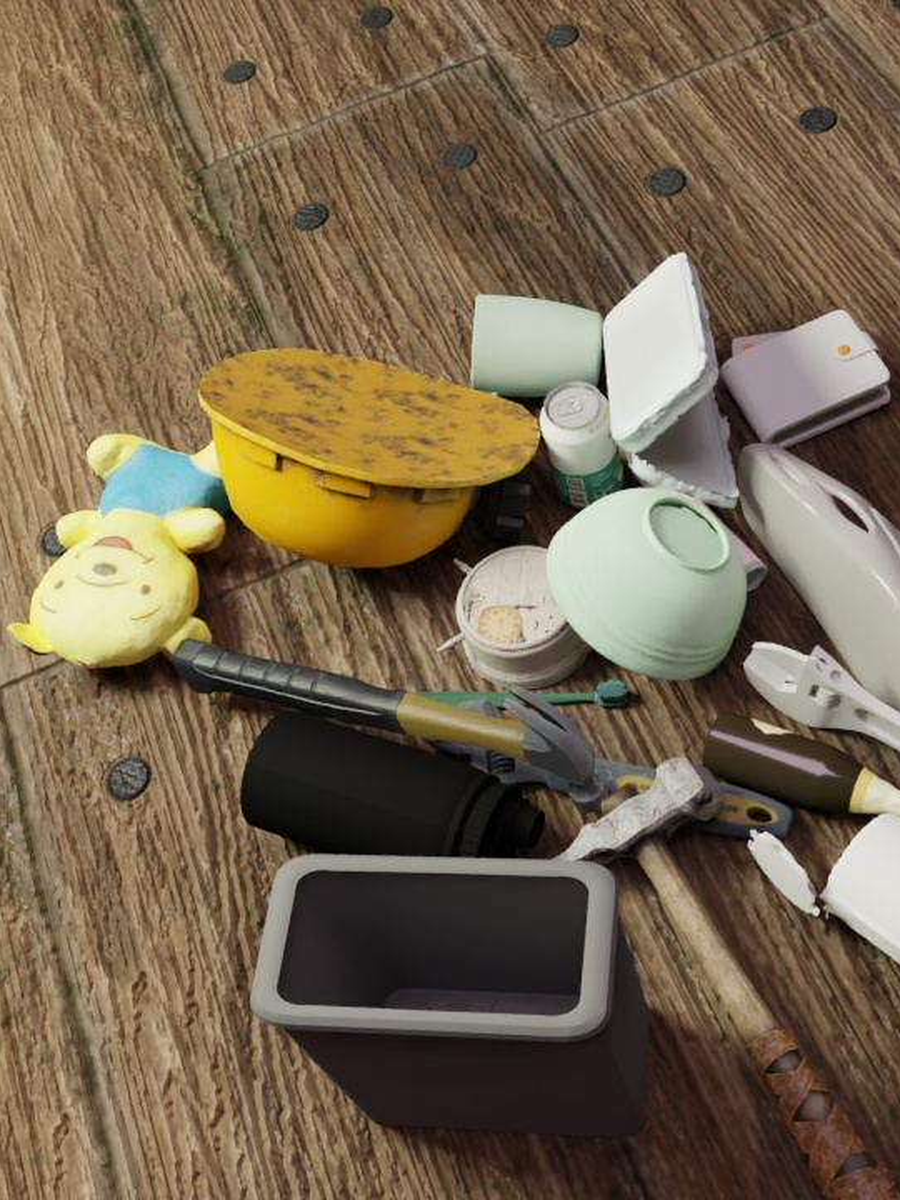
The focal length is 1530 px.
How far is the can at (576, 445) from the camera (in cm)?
118.0
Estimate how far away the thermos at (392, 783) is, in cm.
104.4
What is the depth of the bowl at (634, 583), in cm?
108.4
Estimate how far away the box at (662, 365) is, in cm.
117.0
